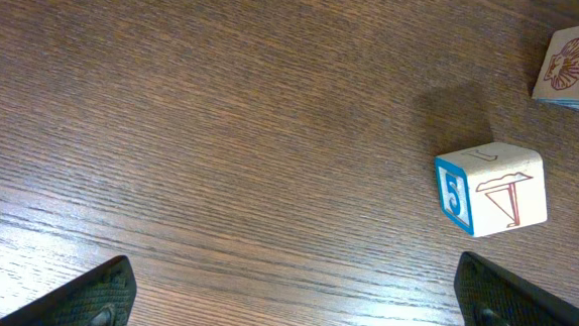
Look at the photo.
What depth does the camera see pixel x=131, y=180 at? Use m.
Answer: 0.159
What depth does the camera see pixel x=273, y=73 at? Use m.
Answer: 0.148
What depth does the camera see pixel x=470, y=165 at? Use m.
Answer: 0.132
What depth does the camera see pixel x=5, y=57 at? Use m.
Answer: 0.147
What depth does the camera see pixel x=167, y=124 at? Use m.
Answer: 0.153
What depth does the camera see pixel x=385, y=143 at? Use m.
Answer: 0.155
